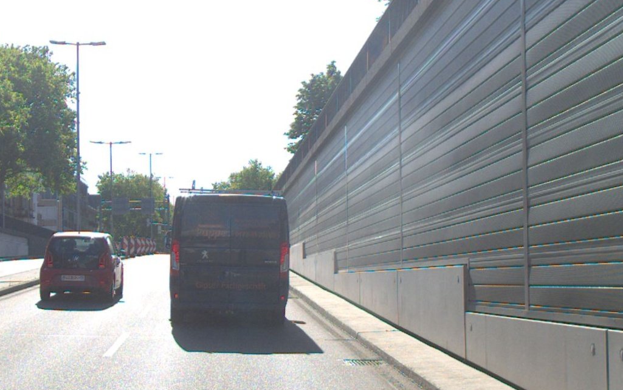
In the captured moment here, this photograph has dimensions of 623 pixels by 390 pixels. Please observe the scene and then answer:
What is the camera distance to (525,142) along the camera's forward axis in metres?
9.26

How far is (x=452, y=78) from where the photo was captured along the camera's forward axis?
12042 mm

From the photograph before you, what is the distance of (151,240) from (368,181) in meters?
56.7

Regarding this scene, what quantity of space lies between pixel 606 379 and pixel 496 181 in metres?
3.25

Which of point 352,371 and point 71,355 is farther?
point 71,355

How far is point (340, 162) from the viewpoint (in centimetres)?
2232

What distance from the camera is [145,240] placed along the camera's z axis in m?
70.3

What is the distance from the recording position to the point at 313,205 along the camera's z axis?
28.2 meters

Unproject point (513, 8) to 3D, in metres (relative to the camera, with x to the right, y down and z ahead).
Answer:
(1.92, -1.69, 9.58)

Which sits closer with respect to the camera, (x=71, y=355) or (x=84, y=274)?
(x=71, y=355)

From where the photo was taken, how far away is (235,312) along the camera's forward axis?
15727mm

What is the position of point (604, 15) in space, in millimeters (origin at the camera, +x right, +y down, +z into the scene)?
(2152, -1255, 7472)

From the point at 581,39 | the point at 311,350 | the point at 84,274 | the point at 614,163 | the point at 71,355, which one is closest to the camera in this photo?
the point at 614,163

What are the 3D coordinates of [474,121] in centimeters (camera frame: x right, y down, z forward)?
(178, -76, 1093)

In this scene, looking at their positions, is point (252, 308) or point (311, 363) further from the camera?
point (252, 308)

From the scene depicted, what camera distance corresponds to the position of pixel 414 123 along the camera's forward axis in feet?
46.9

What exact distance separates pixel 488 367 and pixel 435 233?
9.03 ft

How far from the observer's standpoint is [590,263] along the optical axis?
305 inches

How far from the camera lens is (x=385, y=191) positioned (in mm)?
16548

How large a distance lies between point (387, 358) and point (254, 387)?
2863 millimetres

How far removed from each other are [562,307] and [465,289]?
9.40ft

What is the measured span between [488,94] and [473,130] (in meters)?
0.71

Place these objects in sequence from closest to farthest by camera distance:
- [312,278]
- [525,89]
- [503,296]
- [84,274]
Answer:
[525,89]
[503,296]
[84,274]
[312,278]
